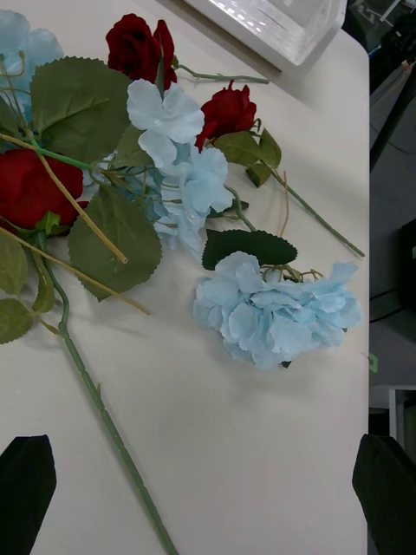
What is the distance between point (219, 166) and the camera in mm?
288

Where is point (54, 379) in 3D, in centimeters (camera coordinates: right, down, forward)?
(-12.0, 8.1, 26.8)

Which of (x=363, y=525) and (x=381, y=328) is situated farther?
(x=381, y=328)

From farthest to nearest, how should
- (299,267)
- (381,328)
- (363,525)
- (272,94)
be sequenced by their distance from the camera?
1. (381,328)
2. (272,94)
3. (299,267)
4. (363,525)

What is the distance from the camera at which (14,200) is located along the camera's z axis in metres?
0.250

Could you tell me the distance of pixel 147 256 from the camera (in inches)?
12.15

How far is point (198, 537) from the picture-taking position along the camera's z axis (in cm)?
26.5

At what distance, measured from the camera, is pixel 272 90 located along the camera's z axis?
1.961ft

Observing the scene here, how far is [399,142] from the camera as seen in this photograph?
251.1 centimetres

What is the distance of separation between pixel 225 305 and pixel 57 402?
16.5 cm

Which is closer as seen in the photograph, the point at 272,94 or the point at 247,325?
the point at 247,325

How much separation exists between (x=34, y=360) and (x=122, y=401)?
7.8 cm

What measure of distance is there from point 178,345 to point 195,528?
0.148 metres

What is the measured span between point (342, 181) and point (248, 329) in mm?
385

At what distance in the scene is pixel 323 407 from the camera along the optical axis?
36.7 cm

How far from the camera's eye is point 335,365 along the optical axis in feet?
1.308

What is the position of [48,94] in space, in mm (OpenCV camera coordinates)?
(-133, -155, 286)

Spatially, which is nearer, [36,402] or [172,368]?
[36,402]

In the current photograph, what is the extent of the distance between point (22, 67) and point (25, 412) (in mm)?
280

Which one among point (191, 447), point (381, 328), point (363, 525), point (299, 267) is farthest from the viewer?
point (381, 328)

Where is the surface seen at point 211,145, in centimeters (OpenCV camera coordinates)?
(0.6, -16.3, 41.7)

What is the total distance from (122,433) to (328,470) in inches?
8.36

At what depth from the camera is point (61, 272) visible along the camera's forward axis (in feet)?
1.001
